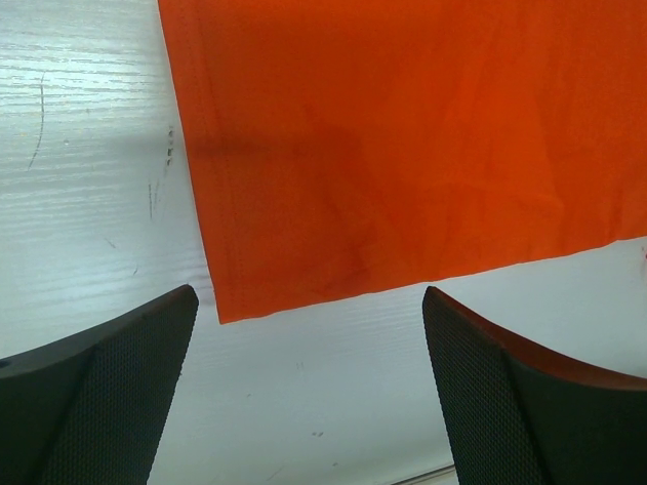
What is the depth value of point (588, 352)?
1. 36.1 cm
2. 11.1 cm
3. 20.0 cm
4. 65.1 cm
1. 36.1 cm
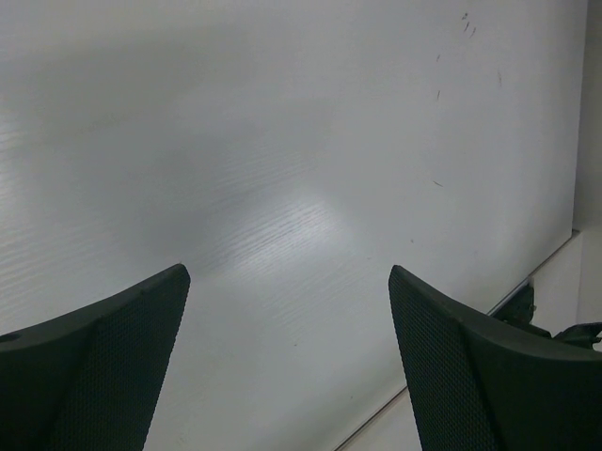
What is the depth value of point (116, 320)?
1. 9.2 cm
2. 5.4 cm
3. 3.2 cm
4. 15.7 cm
1. 9.2 cm
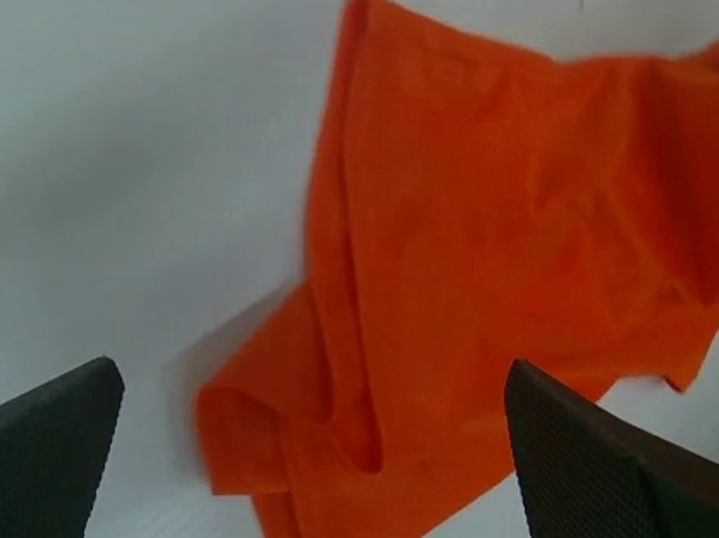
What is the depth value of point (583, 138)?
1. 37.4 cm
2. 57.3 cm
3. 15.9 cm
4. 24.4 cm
1. 37.4 cm
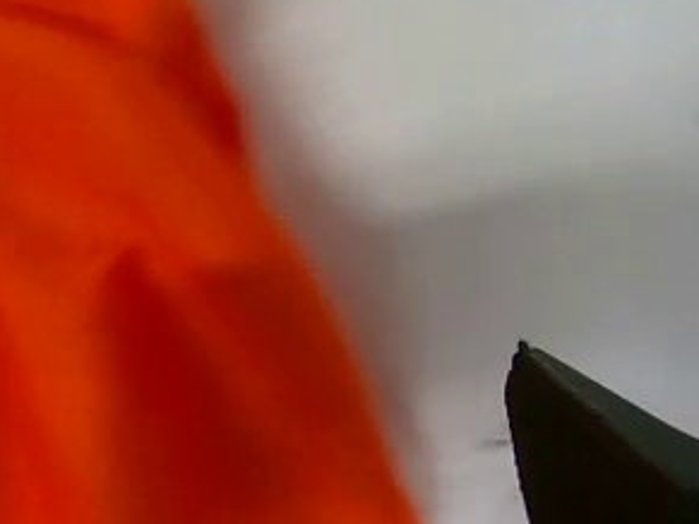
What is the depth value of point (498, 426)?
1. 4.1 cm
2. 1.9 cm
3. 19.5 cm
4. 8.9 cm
3. 19.5 cm
